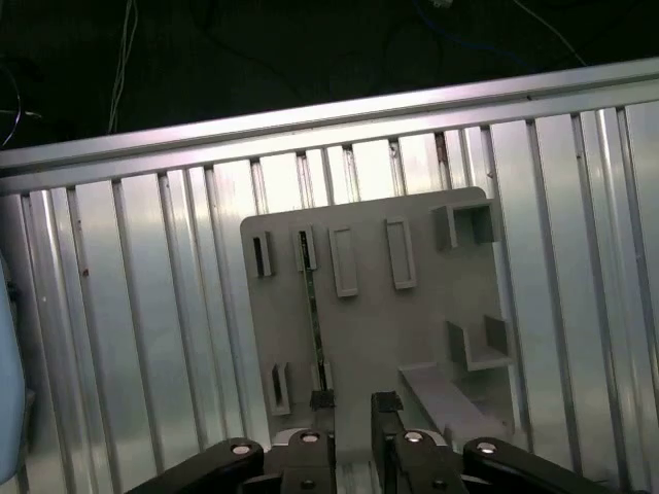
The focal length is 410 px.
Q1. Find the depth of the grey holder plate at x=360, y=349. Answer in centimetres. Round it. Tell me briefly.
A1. The estimated depth of the grey holder plate at x=360, y=349 from the camera is 34 cm.

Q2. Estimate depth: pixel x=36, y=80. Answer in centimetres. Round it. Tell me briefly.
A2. From where the picture was taken, pixel x=36, y=80 is about 116 cm away.

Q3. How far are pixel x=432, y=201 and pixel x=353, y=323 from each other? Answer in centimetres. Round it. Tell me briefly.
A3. Going straight from pixel x=432, y=201 to pixel x=353, y=323 covers 12 cm.

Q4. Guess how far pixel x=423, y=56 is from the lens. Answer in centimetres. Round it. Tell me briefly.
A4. Pixel x=423, y=56 lies at roughly 115 cm from the camera.

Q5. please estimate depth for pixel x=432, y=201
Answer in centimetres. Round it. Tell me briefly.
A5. The depth of pixel x=432, y=201 is 34 cm.

